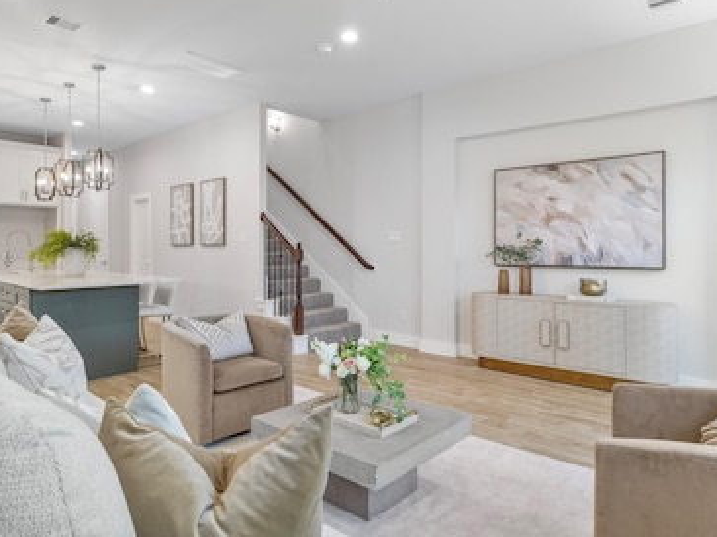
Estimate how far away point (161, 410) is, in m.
1.251
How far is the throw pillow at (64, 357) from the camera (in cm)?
212.5
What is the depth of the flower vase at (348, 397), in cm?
252.9
